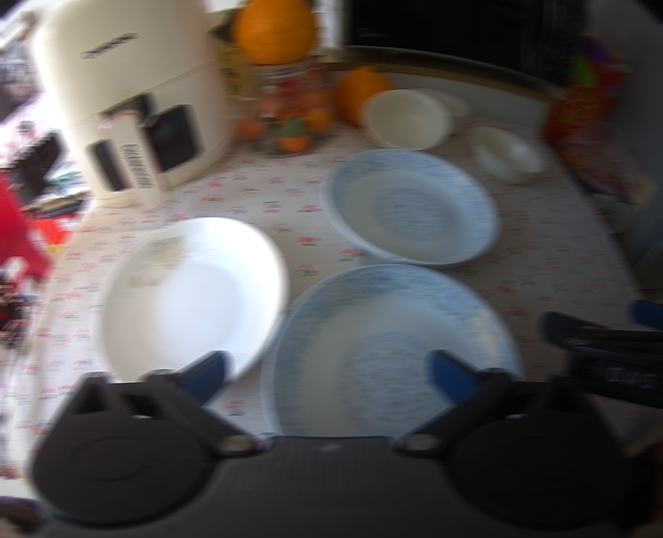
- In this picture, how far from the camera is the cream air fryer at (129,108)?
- 205 millimetres.
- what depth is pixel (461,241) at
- 284 millimetres.
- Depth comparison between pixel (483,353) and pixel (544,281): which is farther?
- Pixel (544,281).
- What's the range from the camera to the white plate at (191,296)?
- 251 millimetres.
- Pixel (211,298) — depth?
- 250 millimetres.
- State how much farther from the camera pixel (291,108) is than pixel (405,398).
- 142 millimetres.
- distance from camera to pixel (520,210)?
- 327 millimetres.
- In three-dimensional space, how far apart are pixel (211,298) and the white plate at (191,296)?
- 20 millimetres.
